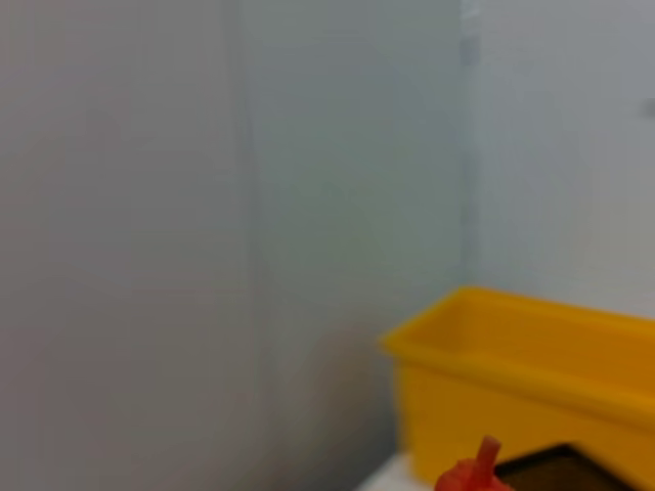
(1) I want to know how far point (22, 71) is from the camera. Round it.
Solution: around 30 centimeters
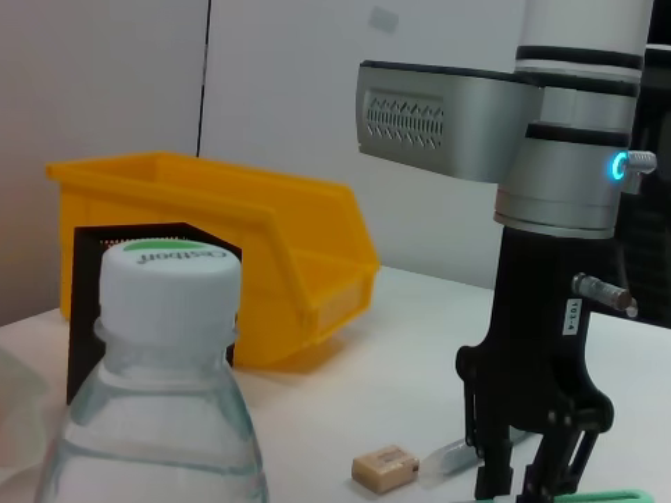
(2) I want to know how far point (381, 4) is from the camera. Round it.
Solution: around 88 centimeters
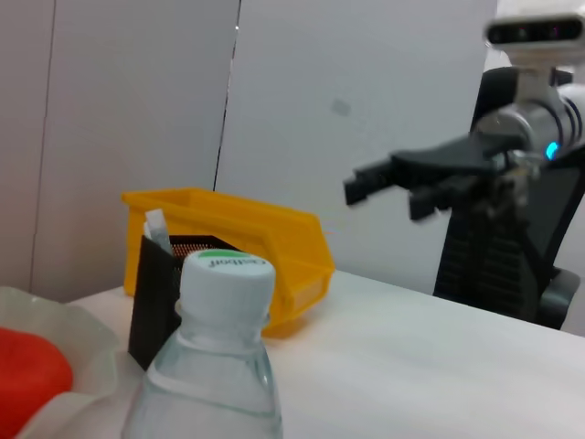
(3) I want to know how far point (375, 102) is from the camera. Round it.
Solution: around 87 centimeters
